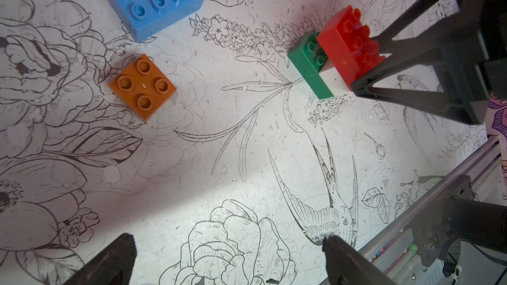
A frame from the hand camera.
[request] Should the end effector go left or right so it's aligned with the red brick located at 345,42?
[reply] right
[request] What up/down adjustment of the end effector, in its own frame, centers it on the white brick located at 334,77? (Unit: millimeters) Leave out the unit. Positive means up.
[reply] 49
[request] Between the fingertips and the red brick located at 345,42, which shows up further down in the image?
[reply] the fingertips
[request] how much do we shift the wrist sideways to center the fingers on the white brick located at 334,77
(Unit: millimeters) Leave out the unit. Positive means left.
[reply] -102
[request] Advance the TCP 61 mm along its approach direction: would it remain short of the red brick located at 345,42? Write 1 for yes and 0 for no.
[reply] 1
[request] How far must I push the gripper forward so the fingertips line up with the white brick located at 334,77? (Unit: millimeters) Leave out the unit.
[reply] 135
